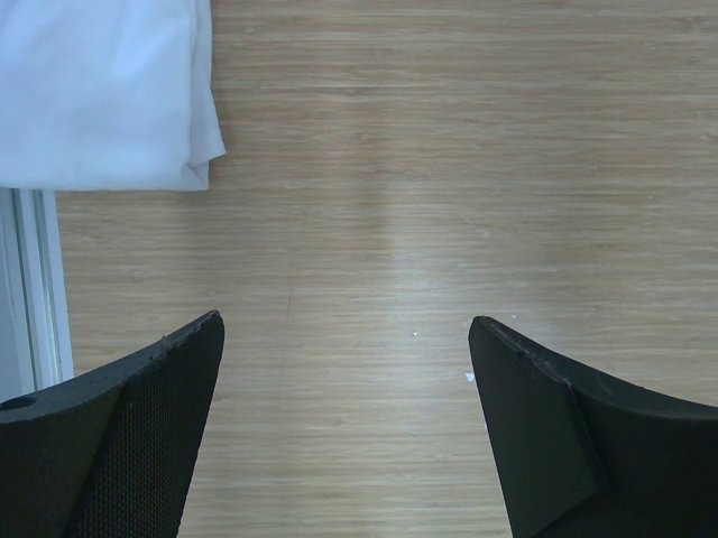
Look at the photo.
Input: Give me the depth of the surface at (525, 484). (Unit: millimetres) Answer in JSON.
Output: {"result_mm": 104}
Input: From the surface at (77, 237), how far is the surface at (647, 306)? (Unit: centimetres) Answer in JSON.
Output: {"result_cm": 46.2}
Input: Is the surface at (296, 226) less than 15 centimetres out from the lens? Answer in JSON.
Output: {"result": false}
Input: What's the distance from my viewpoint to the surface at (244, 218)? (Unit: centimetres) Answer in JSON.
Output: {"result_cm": 34.3}
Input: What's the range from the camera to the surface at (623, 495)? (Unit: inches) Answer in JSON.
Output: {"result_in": 2.7}
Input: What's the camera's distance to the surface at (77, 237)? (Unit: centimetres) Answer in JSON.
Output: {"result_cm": 34.4}
